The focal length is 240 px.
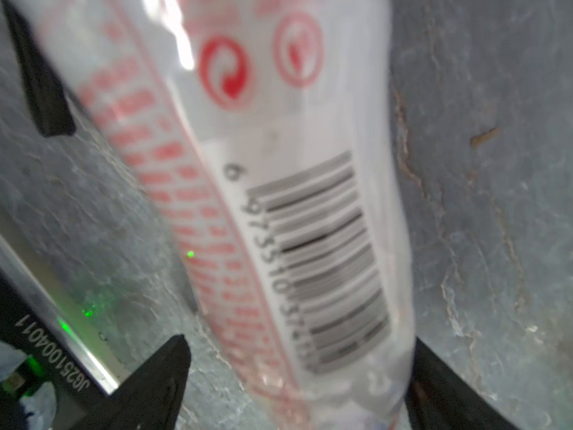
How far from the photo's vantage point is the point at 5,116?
8.2 centimetres

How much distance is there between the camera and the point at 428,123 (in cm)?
8.7

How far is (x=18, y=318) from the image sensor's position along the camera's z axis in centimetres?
10.3

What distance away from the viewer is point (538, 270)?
10.9 centimetres

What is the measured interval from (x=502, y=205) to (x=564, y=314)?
0.071 meters

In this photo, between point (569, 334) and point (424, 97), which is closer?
point (424, 97)

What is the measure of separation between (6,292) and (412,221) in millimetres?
176

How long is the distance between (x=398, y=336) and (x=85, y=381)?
0.424ft

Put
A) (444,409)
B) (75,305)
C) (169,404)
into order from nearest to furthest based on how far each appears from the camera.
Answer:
(444,409)
(169,404)
(75,305)

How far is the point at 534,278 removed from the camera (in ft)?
0.360

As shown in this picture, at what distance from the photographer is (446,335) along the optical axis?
0.390ft

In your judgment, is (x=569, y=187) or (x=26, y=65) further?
(x=569, y=187)

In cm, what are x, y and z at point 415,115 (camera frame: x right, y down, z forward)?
(4.6, -3.3, 8.6)

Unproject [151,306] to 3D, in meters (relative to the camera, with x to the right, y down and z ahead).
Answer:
(-0.060, 0.038, 0.108)

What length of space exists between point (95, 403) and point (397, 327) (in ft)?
0.431

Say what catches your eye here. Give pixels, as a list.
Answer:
- red-capped bottle [274,186]

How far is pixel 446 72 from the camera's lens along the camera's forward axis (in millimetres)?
82

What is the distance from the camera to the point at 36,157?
0.283 ft
